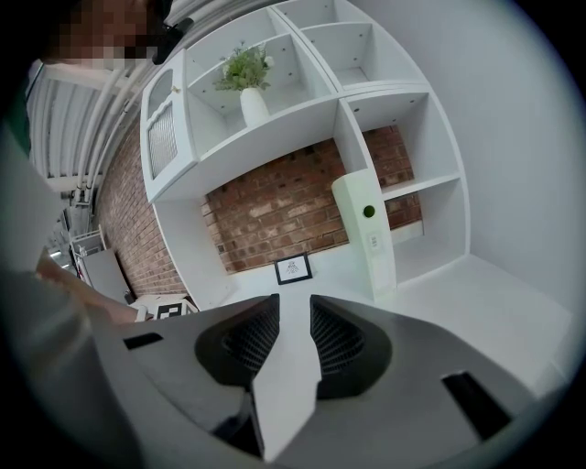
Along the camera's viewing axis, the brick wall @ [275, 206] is 65.1 centimeters out.
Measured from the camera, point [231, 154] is 36.9 centimeters away.
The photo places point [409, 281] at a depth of 30.4 centimeters.
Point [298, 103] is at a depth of 46.6 centimeters.
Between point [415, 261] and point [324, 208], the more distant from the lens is point [324, 208].
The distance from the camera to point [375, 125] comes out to 40.1 centimeters.
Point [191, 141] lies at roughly 31.0 centimeters from the camera.
